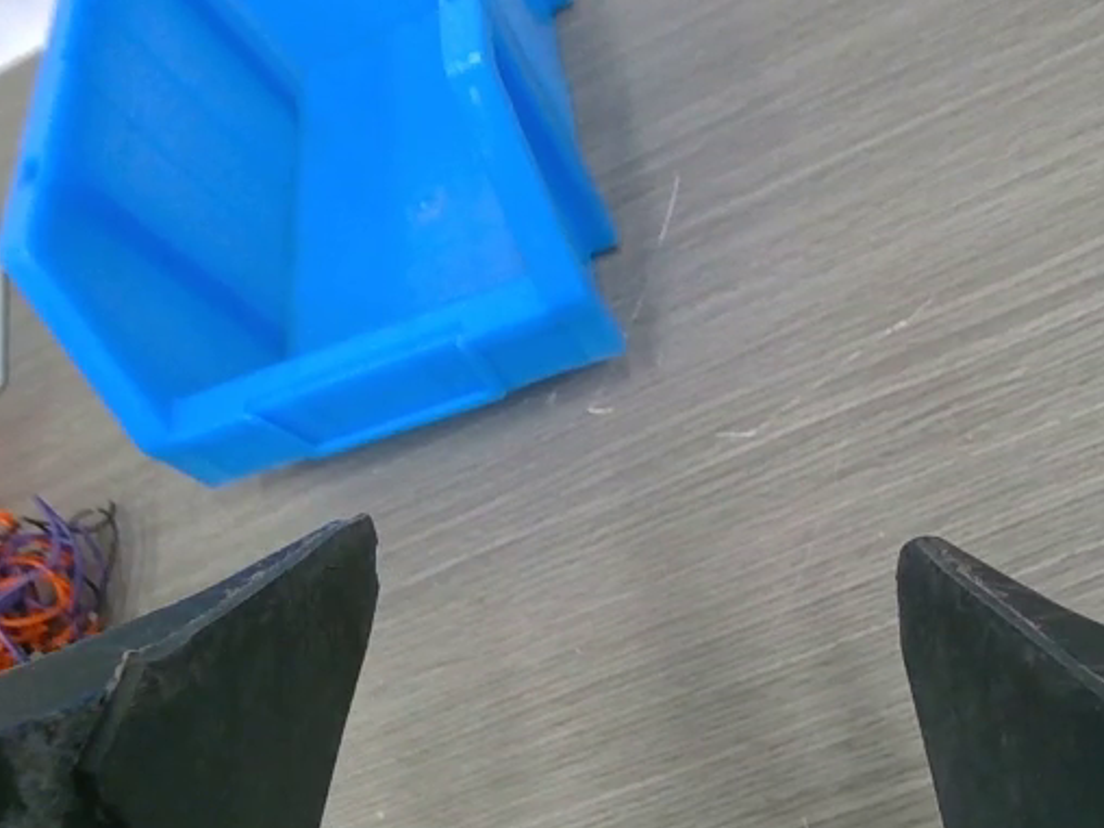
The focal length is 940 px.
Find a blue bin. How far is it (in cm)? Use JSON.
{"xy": [307, 220], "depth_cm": 39.1}
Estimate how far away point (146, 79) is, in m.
0.329
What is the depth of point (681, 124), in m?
0.349
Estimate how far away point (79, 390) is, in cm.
40.1
